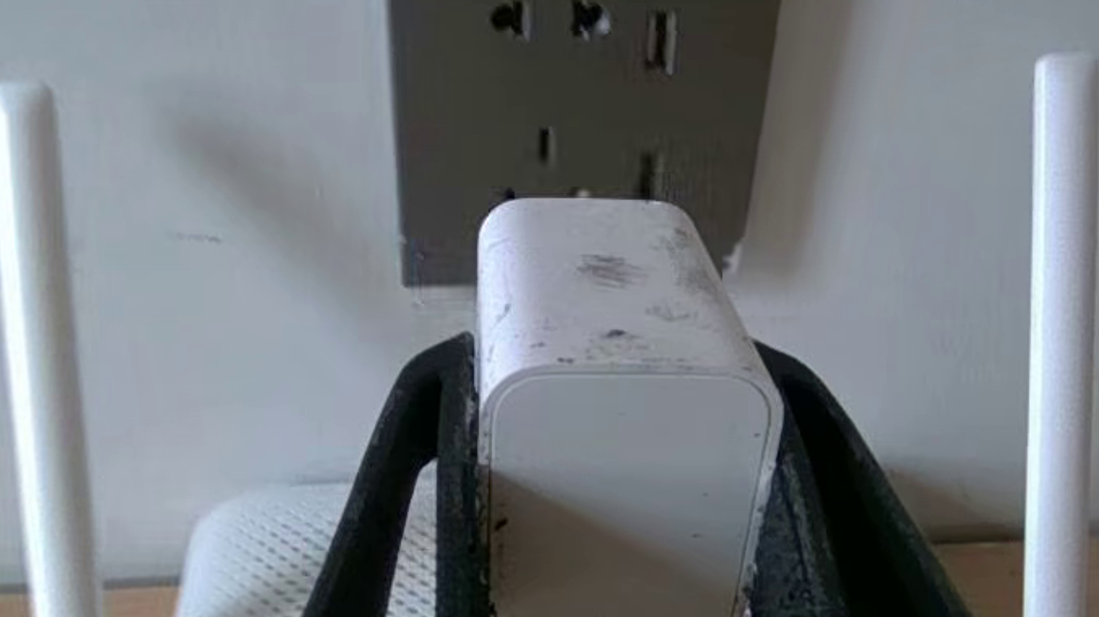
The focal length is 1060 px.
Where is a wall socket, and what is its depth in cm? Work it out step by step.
Location: (588, 91)
Opposite edges: (392, 98), (768, 89)
Apparent size = sqrt((768 - 392)**2 + (98 - 89)**2) = 376 px
Real size ~ 8.7 cm
Distance = focal length * real size / apparent size = 1060 * 8.7 / 376 = 24.5 cm
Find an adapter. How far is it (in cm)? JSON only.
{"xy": [622, 473], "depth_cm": 10.5}
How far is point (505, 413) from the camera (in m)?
0.101
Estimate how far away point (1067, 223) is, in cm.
24.3
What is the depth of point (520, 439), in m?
0.103
